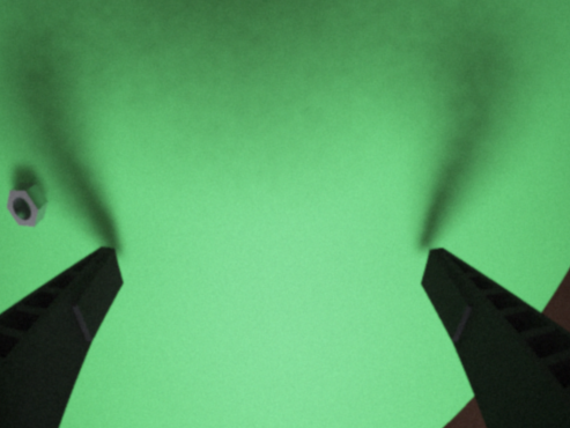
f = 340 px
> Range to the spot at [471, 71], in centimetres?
Depth: 8.3 centimetres.
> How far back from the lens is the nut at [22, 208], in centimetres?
9.3 centimetres.
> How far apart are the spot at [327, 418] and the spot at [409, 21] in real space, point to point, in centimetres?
17.6 centimetres
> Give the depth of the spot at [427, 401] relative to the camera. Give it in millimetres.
Looks like 158 millimetres.
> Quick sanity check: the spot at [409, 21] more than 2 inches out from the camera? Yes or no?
yes
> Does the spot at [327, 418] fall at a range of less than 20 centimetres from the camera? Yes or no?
yes
